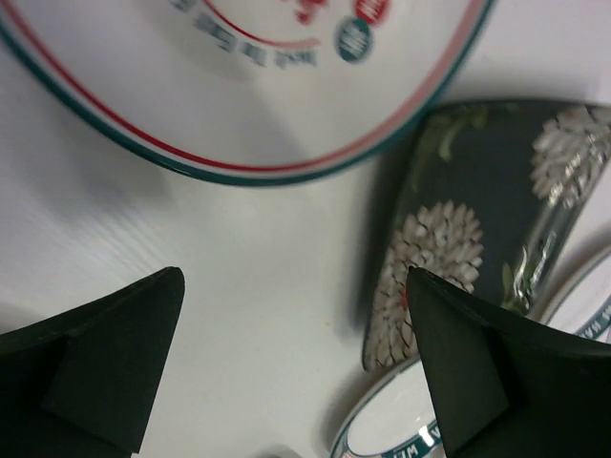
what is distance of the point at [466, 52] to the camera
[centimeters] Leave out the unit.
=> 17.2
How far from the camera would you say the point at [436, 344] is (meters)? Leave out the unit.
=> 0.117
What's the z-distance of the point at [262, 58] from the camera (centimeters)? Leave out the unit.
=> 15.1
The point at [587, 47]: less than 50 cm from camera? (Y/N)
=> Y
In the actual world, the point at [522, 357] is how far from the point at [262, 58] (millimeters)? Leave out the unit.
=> 138
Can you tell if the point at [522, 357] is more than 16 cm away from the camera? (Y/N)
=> N
